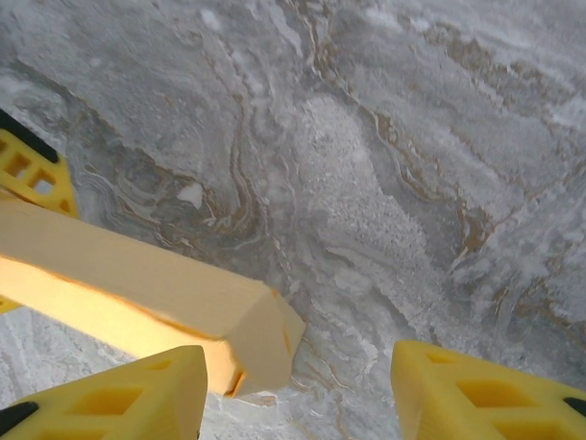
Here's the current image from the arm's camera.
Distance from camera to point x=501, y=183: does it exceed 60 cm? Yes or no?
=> No
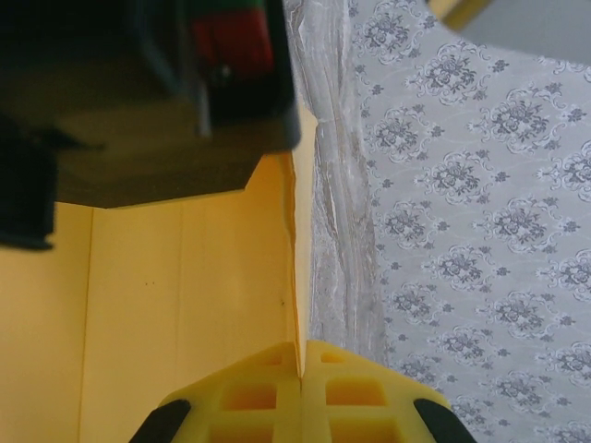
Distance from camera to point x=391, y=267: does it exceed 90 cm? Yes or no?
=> No
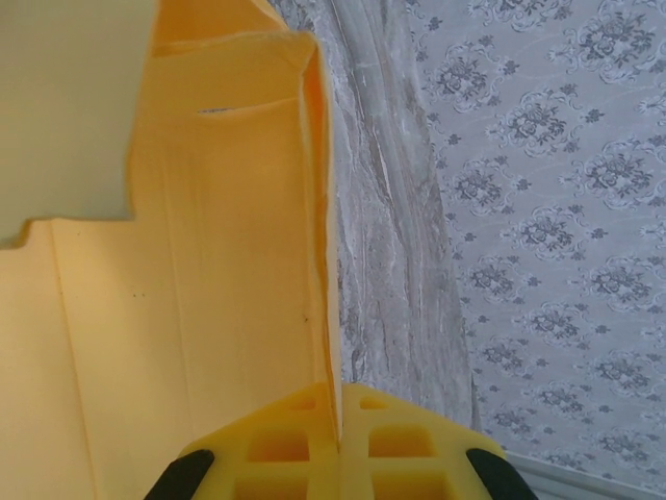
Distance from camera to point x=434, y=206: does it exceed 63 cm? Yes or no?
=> No
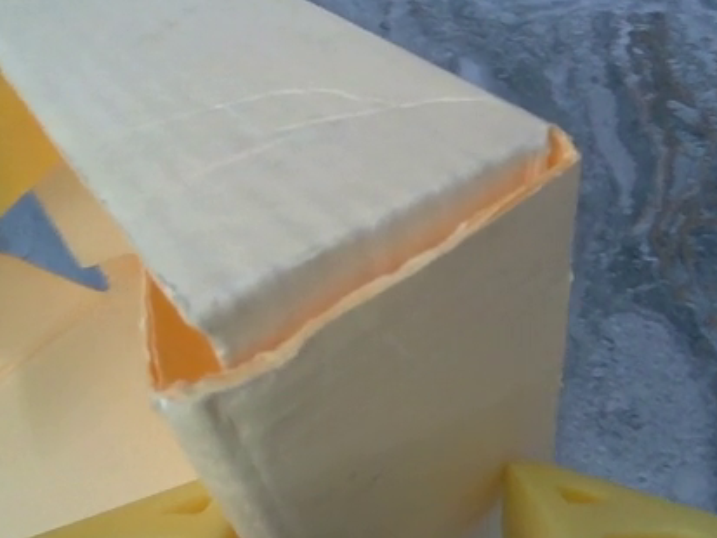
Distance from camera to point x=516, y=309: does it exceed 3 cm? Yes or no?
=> Yes
